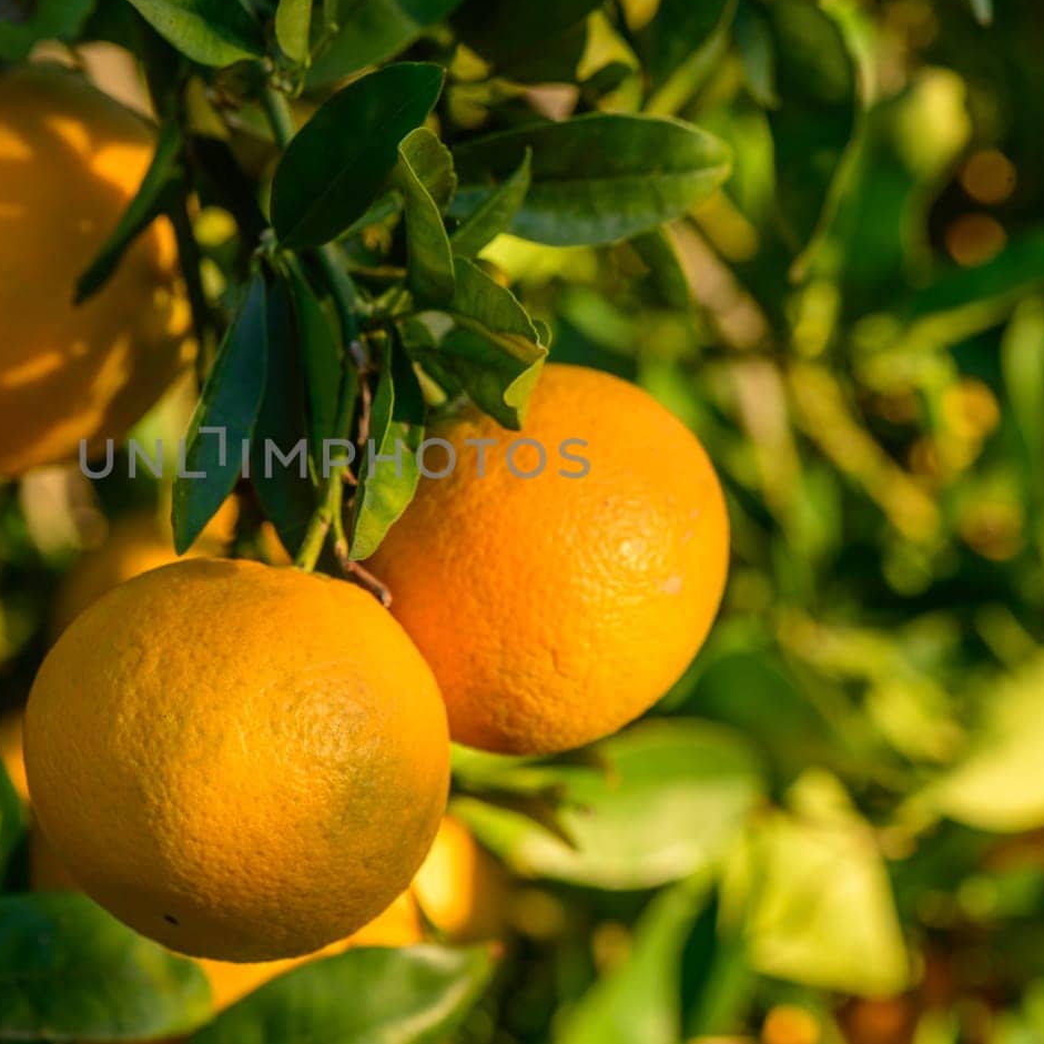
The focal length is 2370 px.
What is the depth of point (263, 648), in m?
0.40
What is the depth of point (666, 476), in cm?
44.6
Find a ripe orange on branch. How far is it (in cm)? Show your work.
Location: (239, 759)
Opposite edges: (29, 698), (442, 816)
Apparent size = sqrt((442 - 29)^2 + (816 - 698)^2) = 430 px
Actual size ≈ 7.2 cm
Depth = focal length * actual size / apparent size = 2370 * 7.2 / 430 = 39.7 cm
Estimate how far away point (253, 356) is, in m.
0.43
